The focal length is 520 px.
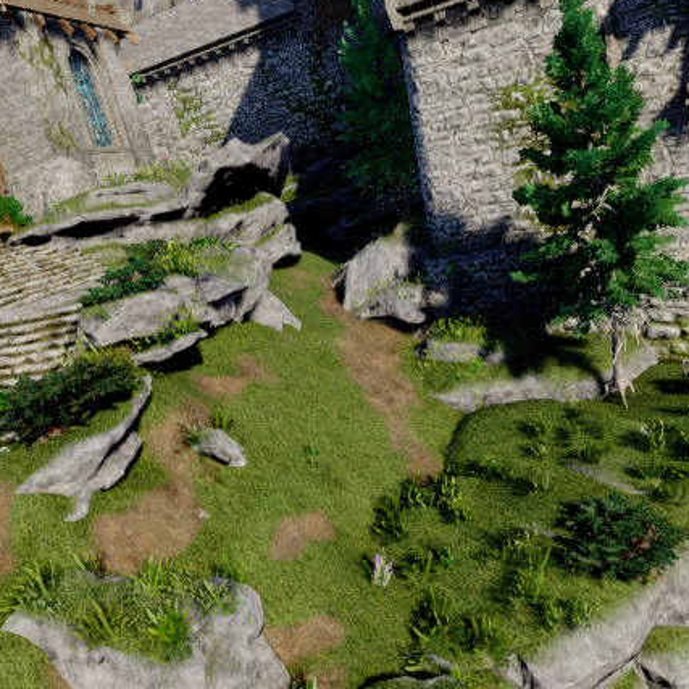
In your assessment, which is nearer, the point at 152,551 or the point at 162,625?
the point at 162,625

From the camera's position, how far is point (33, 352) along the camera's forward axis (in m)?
11.3

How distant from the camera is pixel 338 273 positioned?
79.3ft

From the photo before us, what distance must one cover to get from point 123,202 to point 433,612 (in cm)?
1805

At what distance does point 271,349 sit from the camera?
16024 mm

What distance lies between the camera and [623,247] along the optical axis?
13672 millimetres

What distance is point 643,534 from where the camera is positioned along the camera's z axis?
10685 mm

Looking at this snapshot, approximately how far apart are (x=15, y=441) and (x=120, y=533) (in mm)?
3018

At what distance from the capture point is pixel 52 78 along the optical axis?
19125 mm

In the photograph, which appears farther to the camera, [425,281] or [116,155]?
[116,155]

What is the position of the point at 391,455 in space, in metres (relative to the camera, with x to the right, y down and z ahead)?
(1.23, 3.07, 14.30)

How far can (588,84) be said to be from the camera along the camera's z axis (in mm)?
13463

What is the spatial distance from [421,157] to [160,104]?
946 inches

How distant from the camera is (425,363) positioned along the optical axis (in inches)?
704

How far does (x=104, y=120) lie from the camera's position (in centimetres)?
2219

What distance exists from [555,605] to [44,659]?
340 inches

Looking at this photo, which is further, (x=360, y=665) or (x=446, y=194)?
(x=446, y=194)

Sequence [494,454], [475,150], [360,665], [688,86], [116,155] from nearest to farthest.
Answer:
[360,665]
[494,454]
[688,86]
[475,150]
[116,155]

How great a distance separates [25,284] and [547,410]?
16.7m

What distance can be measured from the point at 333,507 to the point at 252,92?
2911 cm

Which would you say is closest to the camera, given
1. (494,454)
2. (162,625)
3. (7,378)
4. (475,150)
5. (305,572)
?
(162,625)

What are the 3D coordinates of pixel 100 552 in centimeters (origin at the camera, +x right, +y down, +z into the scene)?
(-419, 356, 848)

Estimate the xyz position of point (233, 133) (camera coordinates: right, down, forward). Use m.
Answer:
(-7.49, -13.96, 33.93)
